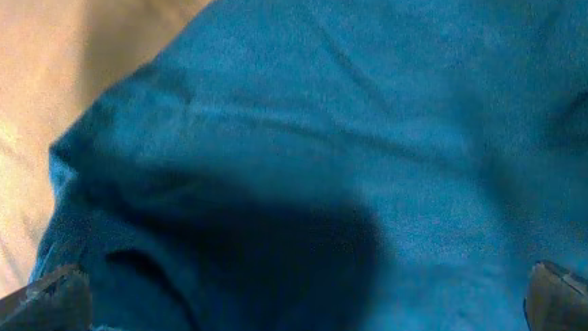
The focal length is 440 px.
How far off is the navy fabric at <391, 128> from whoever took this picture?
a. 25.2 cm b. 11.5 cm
a. 25.2 cm
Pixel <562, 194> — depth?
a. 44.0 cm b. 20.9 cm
b. 20.9 cm
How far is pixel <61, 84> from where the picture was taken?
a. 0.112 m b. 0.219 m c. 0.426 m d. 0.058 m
c. 0.426 m
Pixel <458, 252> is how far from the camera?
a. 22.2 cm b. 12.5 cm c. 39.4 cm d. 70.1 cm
a. 22.2 cm
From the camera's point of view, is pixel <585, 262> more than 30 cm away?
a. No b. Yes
a. No
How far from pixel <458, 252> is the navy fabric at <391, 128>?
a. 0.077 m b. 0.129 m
a. 0.077 m
